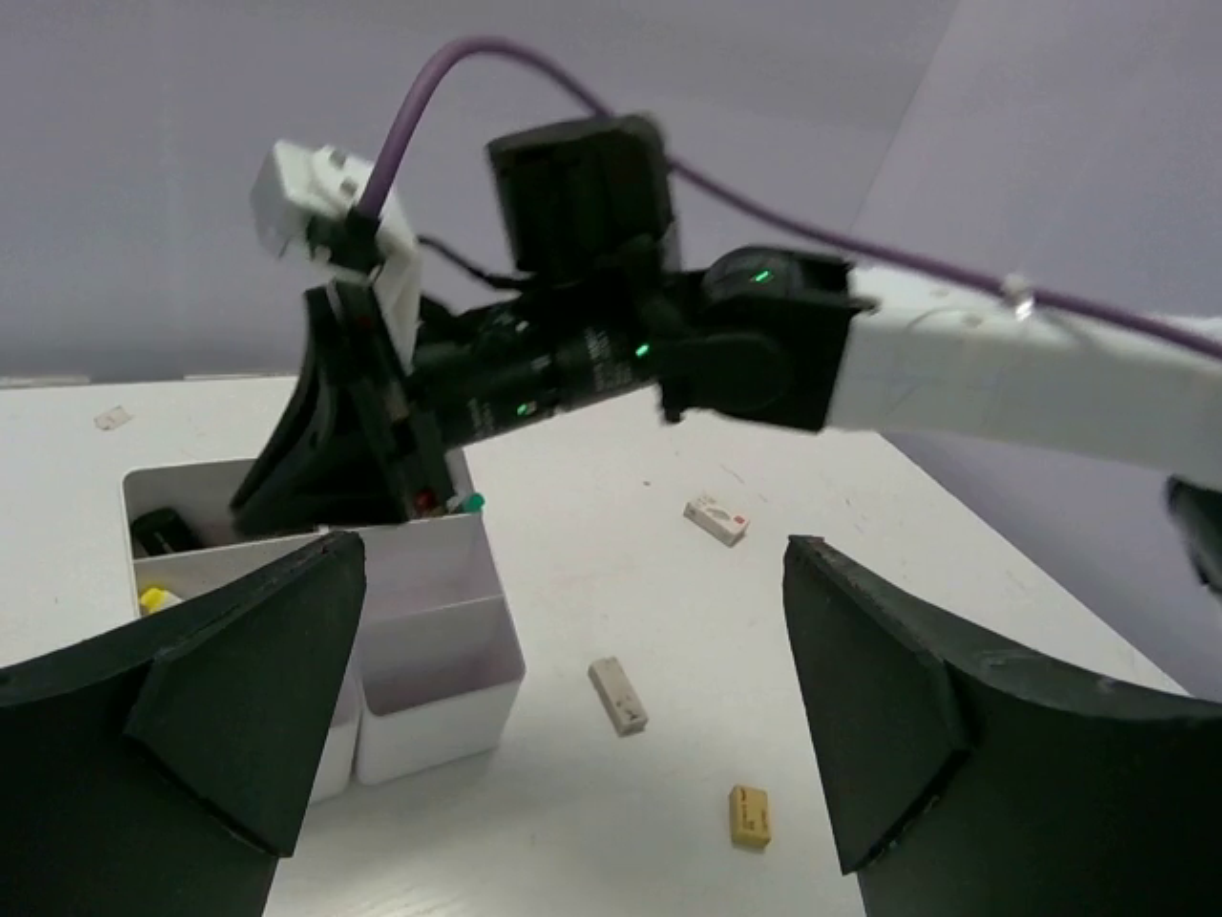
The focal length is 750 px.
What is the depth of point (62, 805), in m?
0.067
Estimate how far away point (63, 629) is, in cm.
45.8
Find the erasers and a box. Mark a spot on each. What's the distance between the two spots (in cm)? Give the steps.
Erasers: pixel (617, 694), depth ~ 51.8 cm
Box: pixel (430, 650), depth ~ 45.1 cm
Gap across the image ~ 12.4 cm
Depth gap = 51.8 - 45.1 = 6.7 cm
Distance = sqrt(gap across the image**2 + depth gap**2) = sqrt(12.4**2 + 6.7**2) = 14.1 cm
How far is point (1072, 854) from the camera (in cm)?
6.1
